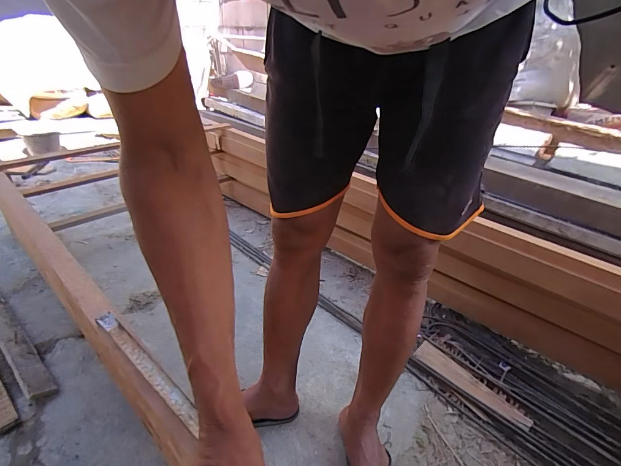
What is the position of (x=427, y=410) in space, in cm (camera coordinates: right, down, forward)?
(28.6, 43.4, 85.6)

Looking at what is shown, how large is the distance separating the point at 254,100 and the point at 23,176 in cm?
124.2

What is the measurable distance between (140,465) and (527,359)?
101.6 cm

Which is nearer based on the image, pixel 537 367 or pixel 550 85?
pixel 537 367

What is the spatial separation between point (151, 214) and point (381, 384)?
0.545m

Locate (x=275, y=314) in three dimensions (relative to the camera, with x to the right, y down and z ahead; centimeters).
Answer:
(-7.2, 16.9, 72.1)

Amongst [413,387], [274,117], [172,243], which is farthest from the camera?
[413,387]

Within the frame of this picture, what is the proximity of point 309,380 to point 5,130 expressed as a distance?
225.2 cm

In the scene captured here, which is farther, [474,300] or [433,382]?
[474,300]

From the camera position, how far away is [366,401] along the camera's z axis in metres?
0.701

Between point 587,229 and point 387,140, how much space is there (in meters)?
0.801

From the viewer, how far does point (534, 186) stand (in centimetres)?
107.9

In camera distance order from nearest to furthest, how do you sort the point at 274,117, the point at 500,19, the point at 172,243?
the point at 172,243, the point at 500,19, the point at 274,117

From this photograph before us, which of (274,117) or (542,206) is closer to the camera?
(274,117)

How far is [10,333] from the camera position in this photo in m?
0.918

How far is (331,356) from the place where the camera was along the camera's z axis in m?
0.991

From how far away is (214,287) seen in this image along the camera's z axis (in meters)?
0.339

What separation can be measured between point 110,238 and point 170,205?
128.6 cm

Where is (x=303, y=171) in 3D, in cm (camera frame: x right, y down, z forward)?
(-1.1, -10.1, 57.6)

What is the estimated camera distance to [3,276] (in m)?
1.162

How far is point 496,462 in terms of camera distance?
2.547ft

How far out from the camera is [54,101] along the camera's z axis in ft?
7.358

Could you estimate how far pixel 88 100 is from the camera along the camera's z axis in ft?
7.840
